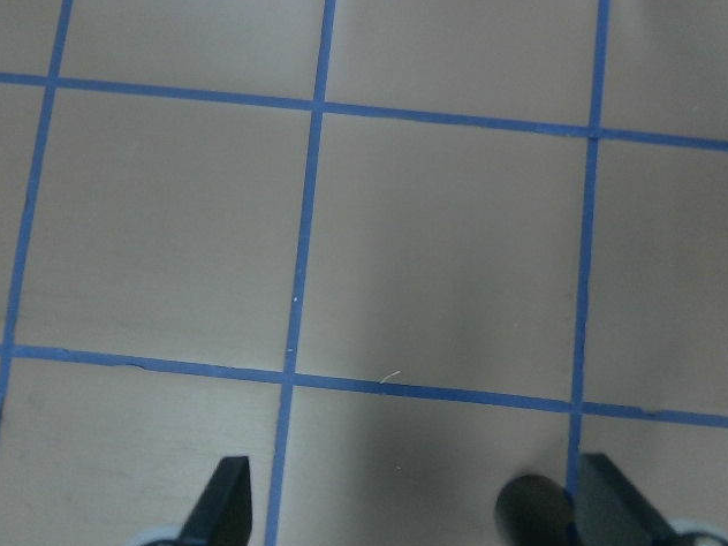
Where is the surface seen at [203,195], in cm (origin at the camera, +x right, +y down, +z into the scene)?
(-14.1, -6.8, 46.8)

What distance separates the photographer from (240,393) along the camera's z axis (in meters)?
0.449

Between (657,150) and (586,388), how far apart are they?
21.9 centimetres

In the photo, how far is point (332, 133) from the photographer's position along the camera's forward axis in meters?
0.472

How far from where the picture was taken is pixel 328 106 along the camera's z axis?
0.475 meters

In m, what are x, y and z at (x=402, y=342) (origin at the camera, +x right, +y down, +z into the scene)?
(0.033, 0.059, 0.451)

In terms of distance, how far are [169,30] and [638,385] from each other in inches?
20.31

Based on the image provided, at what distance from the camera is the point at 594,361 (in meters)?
0.447

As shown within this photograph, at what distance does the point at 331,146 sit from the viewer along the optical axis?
0.471 m

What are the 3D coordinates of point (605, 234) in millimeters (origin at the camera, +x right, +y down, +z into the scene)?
(209, -33, 459)

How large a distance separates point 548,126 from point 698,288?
19.0 centimetres

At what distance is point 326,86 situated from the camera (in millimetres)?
477

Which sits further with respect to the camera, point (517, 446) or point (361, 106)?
point (361, 106)

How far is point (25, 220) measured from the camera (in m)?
0.468

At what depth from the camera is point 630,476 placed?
0.436 m

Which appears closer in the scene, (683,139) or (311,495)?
(311,495)

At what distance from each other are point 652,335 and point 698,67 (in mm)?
246

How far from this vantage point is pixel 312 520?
0.437 m

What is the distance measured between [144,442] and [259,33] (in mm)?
371

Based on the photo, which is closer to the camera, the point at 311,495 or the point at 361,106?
the point at 311,495

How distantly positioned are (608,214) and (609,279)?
0.056 meters
